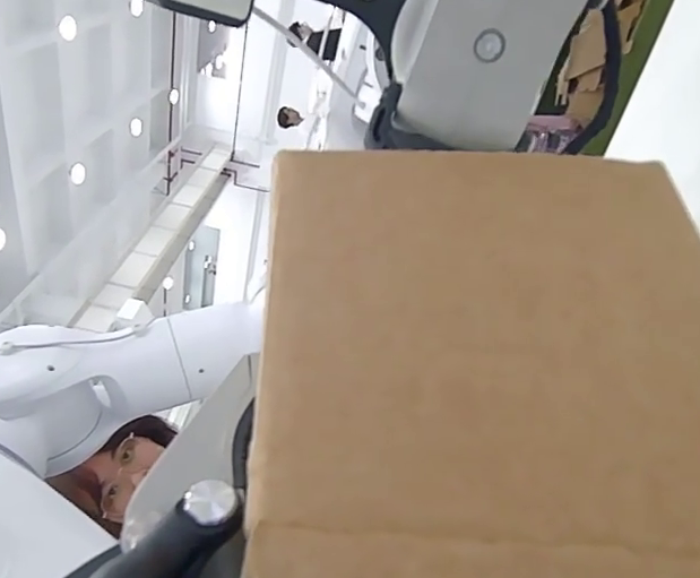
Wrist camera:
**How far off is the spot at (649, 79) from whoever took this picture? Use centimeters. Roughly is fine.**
52 centimeters

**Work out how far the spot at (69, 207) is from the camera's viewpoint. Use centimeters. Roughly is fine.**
592 centimeters

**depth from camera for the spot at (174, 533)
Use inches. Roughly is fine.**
3 inches

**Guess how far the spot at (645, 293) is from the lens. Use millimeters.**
93 millimeters

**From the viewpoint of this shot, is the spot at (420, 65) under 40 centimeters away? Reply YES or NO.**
YES

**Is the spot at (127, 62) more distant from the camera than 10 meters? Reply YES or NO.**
NO

